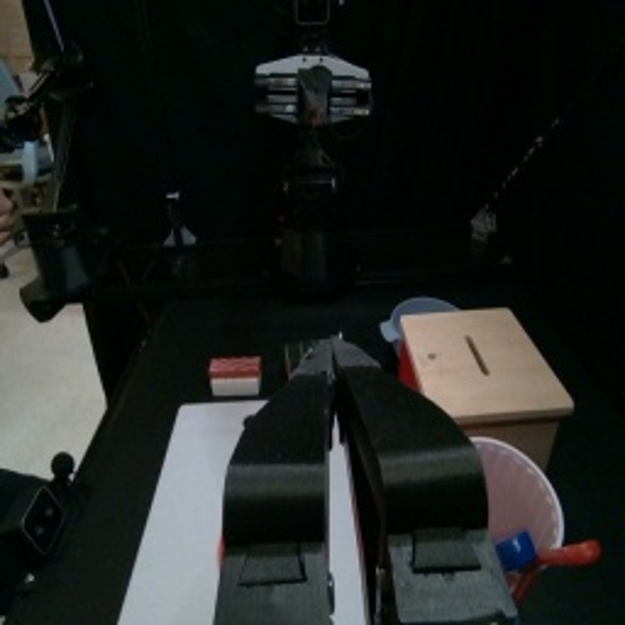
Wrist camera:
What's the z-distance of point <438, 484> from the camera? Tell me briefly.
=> Roughly 7.2 centimetres.
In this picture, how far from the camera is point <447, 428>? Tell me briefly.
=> Maybe 8.2 centimetres.
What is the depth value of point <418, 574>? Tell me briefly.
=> About 6.7 centimetres from the camera.
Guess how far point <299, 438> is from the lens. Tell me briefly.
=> Point <299, 438> sits about 8.2 centimetres away.
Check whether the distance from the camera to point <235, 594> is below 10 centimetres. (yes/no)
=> yes
